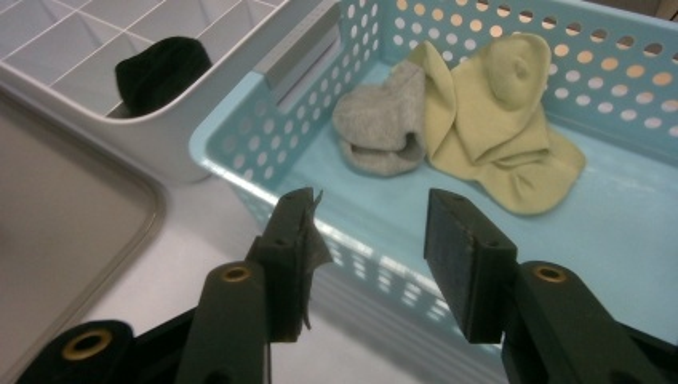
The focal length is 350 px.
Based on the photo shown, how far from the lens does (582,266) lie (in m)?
0.214

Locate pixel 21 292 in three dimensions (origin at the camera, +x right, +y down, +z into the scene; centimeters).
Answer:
(-21.2, 6.7, 23.2)

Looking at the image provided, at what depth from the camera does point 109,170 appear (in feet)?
0.903

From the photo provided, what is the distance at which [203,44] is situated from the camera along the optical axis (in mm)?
272

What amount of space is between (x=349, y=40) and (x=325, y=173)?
101 mm

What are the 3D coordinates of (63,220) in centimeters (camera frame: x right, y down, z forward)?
(-20.4, 2.1, 25.6)

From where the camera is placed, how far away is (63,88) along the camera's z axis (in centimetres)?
25.6

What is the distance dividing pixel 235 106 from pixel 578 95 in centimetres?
23.8

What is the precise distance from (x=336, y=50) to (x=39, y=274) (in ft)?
0.852

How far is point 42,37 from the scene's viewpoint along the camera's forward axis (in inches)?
11.11

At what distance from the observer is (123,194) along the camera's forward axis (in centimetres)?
26.3

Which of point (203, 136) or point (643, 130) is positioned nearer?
point (203, 136)

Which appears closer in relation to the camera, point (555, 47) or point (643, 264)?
point (643, 264)

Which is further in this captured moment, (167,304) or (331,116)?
(331,116)

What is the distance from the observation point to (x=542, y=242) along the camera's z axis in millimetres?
223

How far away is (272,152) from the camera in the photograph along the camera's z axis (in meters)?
0.233

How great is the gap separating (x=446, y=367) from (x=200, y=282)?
15.9cm
